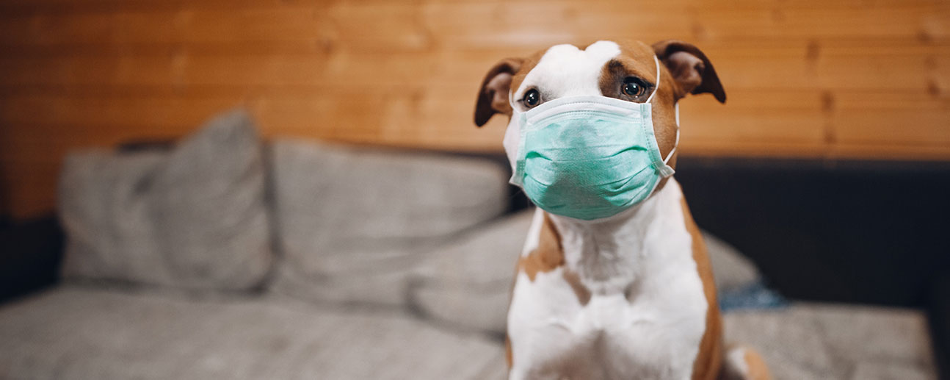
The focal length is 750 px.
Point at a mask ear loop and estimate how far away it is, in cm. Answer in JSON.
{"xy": [676, 145], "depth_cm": 67.7}
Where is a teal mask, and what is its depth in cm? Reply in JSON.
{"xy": [589, 156], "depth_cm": 60.0}
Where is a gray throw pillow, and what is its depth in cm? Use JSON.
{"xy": [371, 216], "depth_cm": 156.0}
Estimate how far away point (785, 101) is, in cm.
152.7
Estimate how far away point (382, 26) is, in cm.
179.7
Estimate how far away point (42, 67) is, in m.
2.209
